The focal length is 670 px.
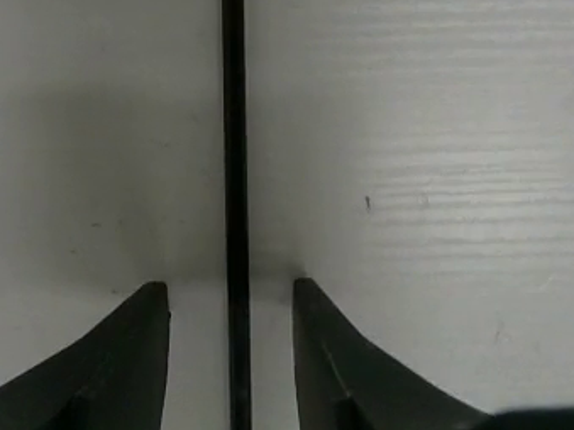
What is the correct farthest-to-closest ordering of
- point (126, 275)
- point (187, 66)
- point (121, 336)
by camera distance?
point (126, 275) → point (187, 66) → point (121, 336)

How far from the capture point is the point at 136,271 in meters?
0.15

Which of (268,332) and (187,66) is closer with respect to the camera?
(187,66)

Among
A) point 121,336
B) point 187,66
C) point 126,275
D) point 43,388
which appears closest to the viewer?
point 43,388

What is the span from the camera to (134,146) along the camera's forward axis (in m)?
0.14

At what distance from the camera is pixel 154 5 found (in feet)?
0.40

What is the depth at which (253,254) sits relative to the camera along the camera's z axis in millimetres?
147

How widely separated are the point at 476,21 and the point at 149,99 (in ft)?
0.21

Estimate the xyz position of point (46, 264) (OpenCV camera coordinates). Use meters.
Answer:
(-0.054, 0.011, 0.148)

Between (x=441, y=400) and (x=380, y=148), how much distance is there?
0.06m

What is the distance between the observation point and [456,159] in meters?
0.14

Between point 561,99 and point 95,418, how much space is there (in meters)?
0.10

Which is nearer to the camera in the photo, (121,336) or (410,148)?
(121,336)

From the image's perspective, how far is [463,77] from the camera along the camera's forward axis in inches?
5.08

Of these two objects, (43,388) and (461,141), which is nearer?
(43,388)

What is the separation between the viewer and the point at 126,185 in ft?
0.46

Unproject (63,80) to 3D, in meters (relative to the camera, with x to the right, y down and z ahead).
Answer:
(-0.043, -0.026, 0.128)

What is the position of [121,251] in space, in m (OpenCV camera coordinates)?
(-0.037, 0.008, 0.146)

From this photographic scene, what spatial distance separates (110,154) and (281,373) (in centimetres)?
6.8

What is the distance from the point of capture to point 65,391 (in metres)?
0.08

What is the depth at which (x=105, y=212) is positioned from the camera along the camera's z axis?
0.14 m

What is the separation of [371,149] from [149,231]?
5.0 centimetres

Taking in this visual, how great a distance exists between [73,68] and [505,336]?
11.3cm
